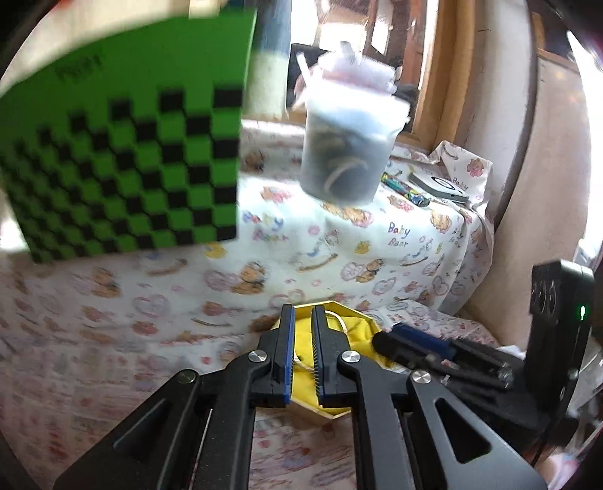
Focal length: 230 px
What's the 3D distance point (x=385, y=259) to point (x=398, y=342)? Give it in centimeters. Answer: 11.1 cm
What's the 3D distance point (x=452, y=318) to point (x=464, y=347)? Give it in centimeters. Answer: 21.8 cm
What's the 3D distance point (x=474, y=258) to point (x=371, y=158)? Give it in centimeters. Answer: 31.5 cm
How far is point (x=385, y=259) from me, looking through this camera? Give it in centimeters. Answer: 23.7 cm
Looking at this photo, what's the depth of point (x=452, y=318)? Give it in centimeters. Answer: 31.7 cm
